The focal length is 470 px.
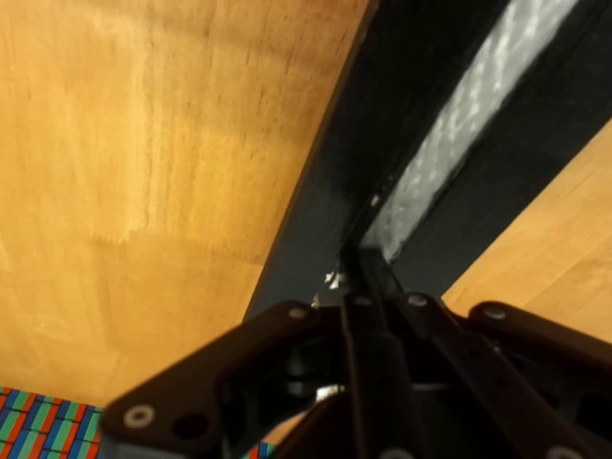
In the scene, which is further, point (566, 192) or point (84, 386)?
point (84, 386)

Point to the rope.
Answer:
[463, 122]

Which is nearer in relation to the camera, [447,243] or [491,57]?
[491,57]

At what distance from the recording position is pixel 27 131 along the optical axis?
0.214 metres

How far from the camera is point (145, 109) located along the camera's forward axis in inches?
7.89

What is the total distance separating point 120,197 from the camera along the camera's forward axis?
0.241 meters

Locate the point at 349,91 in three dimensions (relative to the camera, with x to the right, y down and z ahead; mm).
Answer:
(11, -37, 126)

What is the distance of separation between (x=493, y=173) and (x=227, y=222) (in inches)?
5.66

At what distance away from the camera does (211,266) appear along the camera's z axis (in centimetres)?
27.8

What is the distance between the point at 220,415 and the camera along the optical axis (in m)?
0.087

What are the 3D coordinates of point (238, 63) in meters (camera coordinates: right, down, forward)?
(-0.027, -0.065, 0.182)

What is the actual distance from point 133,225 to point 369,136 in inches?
6.62

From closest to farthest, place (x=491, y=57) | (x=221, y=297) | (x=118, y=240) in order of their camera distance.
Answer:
(x=491, y=57), (x=118, y=240), (x=221, y=297)

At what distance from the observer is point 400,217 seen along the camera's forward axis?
0.158 metres

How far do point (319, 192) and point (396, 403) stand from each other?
8.4 centimetres

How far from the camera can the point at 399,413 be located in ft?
0.256

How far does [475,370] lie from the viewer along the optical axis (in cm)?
9.3

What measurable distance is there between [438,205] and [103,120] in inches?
5.89
